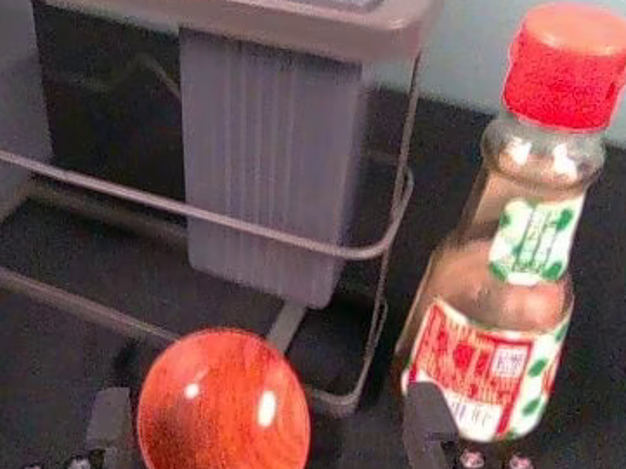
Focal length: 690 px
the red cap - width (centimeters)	3.0
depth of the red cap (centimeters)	17.3
